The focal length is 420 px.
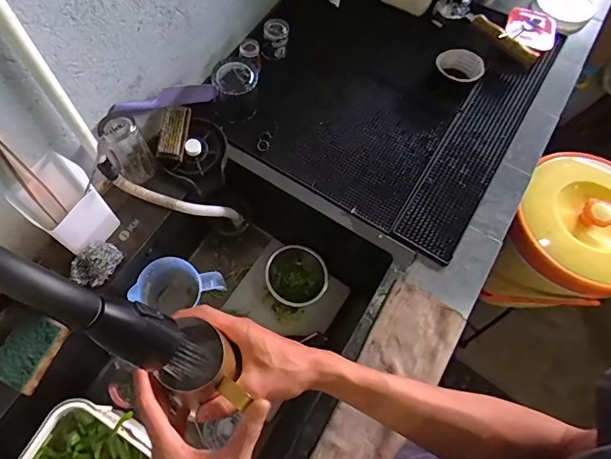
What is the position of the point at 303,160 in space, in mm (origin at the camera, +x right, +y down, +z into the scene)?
(-8, -127, 754)

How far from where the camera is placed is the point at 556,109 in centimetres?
87.1

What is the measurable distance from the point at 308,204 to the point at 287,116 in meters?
0.171

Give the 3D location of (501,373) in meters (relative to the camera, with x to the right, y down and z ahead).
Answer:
(0.666, 0.492, 1.680)

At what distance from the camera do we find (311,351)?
0.482 m

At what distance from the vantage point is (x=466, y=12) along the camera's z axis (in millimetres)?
870

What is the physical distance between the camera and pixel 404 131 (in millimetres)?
787

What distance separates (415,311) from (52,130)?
0.587 m

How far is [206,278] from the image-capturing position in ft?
2.337

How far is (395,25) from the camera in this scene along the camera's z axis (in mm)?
888

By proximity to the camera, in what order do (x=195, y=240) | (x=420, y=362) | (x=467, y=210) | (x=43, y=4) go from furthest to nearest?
(x=195, y=240) → (x=467, y=210) → (x=420, y=362) → (x=43, y=4)

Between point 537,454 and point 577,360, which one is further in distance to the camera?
point 577,360

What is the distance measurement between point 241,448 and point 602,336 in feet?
5.366

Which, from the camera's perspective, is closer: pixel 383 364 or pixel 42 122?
pixel 42 122

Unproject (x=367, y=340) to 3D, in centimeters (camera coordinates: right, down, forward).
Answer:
(8.2, 15.8, 65.6)

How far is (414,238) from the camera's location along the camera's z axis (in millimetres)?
728

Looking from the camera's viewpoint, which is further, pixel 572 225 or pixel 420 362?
pixel 572 225

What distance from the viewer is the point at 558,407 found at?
1.670m

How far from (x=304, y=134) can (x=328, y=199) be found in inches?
5.19

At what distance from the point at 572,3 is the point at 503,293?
2.093ft

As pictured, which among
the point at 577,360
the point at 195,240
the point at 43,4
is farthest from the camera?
the point at 577,360

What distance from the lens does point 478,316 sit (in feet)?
4.883

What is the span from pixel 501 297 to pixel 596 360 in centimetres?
82.4
